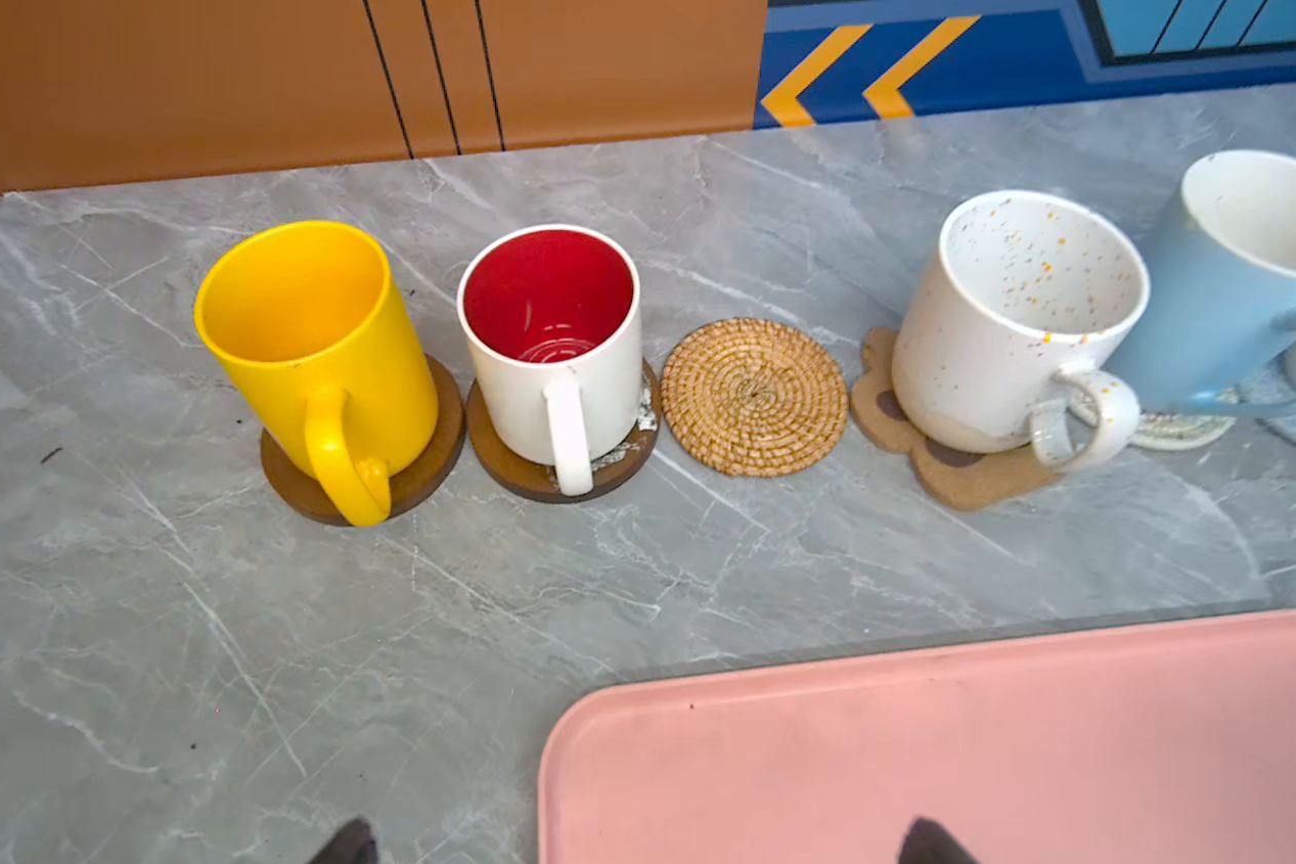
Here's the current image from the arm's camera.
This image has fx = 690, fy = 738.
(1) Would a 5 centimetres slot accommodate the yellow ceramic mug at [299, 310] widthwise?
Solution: no
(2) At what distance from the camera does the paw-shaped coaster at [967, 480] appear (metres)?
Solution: 0.363 metres
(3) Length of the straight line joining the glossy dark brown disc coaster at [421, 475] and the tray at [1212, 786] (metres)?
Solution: 0.382 metres
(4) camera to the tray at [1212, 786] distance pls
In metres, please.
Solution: 0.288 metres
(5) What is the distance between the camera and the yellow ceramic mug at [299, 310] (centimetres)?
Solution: 33.5 centimetres
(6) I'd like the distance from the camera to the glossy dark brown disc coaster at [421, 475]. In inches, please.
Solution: 14.3 inches
